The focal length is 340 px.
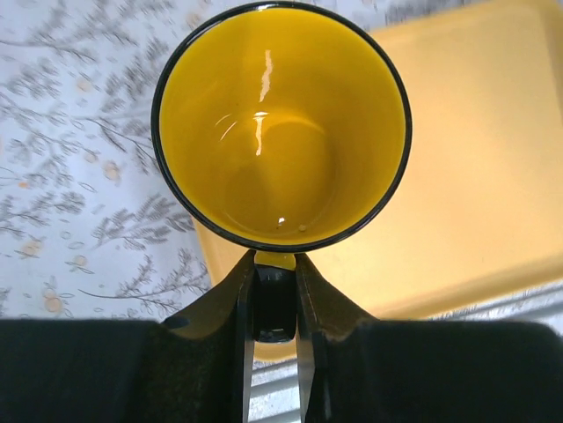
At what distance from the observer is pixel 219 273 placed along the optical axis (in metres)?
0.267

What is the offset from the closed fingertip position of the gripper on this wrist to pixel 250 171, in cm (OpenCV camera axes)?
(-1.3, -4.1, 2.5)

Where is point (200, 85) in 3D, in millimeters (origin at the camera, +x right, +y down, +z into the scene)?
(-33, -51, 134)

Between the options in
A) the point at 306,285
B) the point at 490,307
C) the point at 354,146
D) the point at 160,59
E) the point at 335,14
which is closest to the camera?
the point at 306,285

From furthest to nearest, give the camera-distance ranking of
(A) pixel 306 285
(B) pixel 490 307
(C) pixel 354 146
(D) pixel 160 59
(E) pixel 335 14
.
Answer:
(B) pixel 490 307, (D) pixel 160 59, (C) pixel 354 146, (E) pixel 335 14, (A) pixel 306 285

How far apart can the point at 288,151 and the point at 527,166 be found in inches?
8.40

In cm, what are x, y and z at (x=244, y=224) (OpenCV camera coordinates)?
(-2.0, 0.4, 17.4)

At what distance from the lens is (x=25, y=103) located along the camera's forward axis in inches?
10.05

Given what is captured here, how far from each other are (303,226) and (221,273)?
0.117 metres

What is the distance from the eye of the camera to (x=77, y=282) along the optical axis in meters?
0.268

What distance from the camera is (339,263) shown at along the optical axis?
0.890 feet

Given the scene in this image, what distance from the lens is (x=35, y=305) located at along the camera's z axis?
0.268m

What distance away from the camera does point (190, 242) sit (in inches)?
10.57

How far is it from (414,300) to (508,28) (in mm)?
223

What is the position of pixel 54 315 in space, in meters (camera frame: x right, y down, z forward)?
(-0.183, 0.079, 0.270)

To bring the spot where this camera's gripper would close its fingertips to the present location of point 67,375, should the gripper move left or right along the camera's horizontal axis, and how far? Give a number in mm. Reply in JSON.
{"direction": "left", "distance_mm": 16}

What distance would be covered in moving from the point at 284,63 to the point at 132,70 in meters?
0.167

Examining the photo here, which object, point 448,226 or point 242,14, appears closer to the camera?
point 242,14

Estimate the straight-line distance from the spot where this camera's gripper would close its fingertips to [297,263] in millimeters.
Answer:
24

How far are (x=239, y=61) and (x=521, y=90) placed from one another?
9.51 inches

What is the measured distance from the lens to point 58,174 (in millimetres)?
261

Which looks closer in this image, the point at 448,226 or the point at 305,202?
the point at 305,202

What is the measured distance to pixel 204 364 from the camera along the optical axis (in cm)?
5.0

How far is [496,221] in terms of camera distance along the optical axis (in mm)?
272

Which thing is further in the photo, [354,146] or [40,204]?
[40,204]

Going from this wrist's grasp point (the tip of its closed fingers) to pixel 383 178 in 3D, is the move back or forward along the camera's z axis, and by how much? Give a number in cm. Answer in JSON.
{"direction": "back", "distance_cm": 2.4}

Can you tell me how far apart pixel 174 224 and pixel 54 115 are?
122mm
